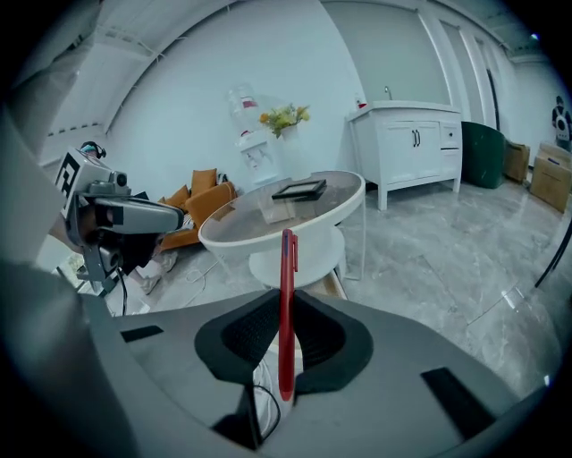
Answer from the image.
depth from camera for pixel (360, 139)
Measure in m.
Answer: I'd say 1.004 meters.
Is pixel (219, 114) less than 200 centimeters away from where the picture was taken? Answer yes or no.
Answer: yes
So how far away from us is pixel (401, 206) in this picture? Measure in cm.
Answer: Looks like 92.3 centimeters.
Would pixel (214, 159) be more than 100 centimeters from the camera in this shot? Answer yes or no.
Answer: yes
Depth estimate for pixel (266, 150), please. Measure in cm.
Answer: It's roughly 102.7 centimeters from the lens.
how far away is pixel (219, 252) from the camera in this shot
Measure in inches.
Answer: Pixel (219, 252) sits about 10.8 inches away.
